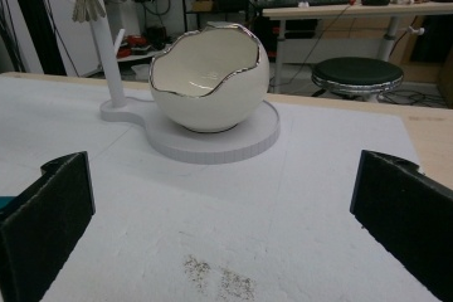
* **grip width for the eggshell-shaped bowl:** 0.12 m.
* **camera range to the eggshell-shaped bowl:** 0.34 m.
